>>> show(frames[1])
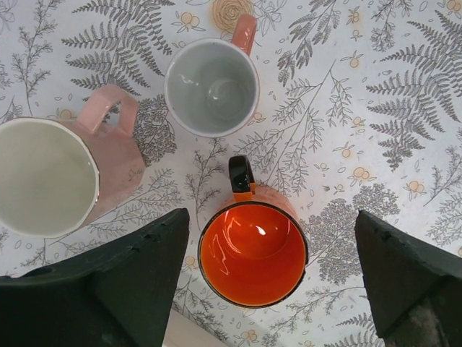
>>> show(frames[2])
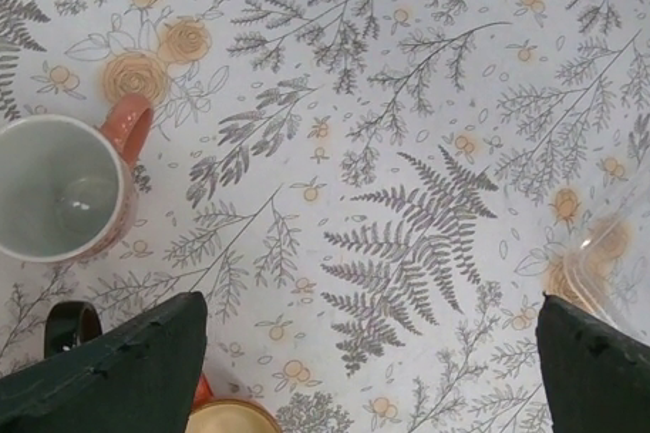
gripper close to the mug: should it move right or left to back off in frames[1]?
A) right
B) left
A) right
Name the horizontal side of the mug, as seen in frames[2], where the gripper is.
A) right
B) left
A) right
